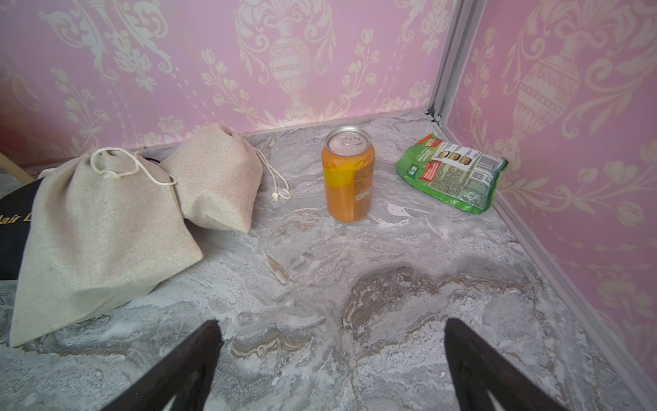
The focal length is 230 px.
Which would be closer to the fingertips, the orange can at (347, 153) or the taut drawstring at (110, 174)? The orange can.
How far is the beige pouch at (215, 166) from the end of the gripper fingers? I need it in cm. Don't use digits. Thirty-one centimetres.
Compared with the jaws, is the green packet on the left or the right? Right.
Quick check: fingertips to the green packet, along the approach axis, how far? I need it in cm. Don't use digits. Twenty-eight centimetres.
